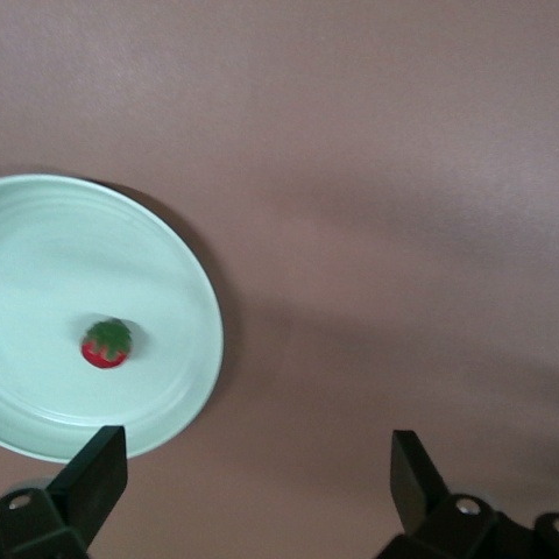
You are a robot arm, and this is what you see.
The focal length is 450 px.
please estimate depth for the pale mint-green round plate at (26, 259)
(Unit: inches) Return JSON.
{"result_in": 11.4}
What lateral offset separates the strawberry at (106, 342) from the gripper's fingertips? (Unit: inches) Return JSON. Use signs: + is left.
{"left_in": 4.1}
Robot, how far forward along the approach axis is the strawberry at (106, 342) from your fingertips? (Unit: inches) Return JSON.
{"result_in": 4.7}
